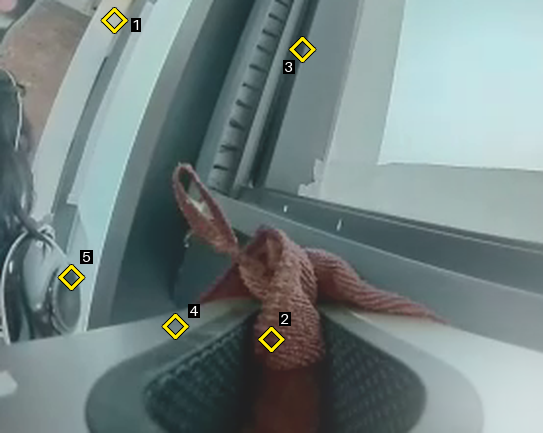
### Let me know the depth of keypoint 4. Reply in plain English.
The distance from the camera to keypoint 4 is 2.7 in.

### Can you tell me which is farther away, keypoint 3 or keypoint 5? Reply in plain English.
Measured from the camera, the farther of keypoint 3 and keypoint 5 is keypoint 5.

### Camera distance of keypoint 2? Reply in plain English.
The distance from the camera to keypoint 2 is 3.1 in.

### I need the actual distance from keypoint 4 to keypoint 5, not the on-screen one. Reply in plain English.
The estimated distance from keypoint 5 to keypoint 4 is 33.1 in.

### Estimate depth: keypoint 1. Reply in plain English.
Keypoint 1 is at a depth of 86.8 in.

